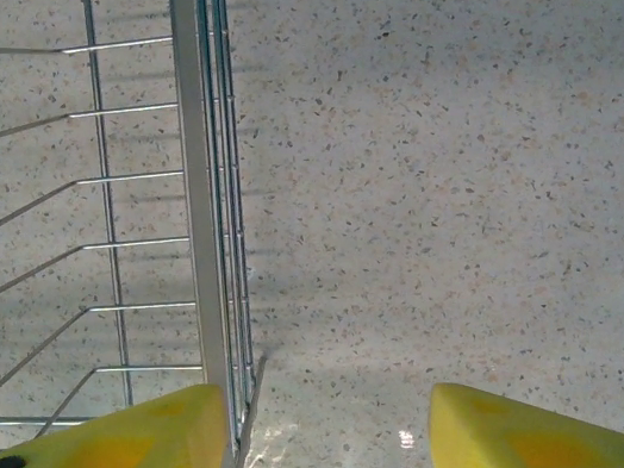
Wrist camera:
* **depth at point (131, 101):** 240 millimetres
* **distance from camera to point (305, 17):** 222 millimetres
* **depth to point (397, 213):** 223 millimetres
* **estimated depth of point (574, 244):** 210 millimetres
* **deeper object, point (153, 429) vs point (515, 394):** point (515, 394)
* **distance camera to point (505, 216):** 214 millimetres
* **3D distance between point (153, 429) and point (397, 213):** 169 millimetres
